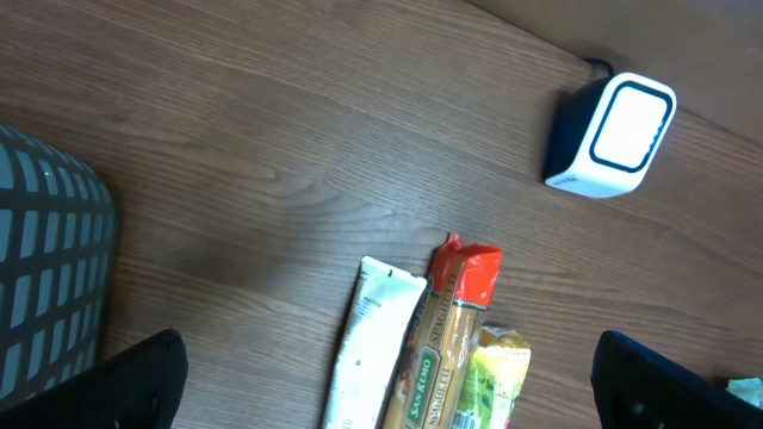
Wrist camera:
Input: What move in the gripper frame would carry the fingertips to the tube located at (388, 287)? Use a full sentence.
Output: The fingertips will meet the tube located at (388, 287) after a gripper-frame move of 4 mm to the right, 158 mm down and 240 mm forward.
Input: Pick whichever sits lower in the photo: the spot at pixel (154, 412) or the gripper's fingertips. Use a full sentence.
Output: The spot at pixel (154, 412) is lower in the photo.
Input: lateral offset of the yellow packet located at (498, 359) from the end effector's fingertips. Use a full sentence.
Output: To line the gripper up with the yellow packet located at (498, 359), it needs to move 122 mm to the right.
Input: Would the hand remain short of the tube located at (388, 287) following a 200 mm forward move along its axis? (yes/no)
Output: yes
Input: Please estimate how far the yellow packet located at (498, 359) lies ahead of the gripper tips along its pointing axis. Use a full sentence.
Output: In the gripper's forward direction, the gap from the tips to the yellow packet located at (498, 359) measures 228 mm.
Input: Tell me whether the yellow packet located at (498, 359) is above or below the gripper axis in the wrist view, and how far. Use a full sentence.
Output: According to the wrist camera, the yellow packet located at (498, 359) sits relative to the claw's center line at 243 mm down.
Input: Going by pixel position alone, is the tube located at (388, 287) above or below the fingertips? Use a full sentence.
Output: The tube located at (388, 287) appears above the fingertips in the image.
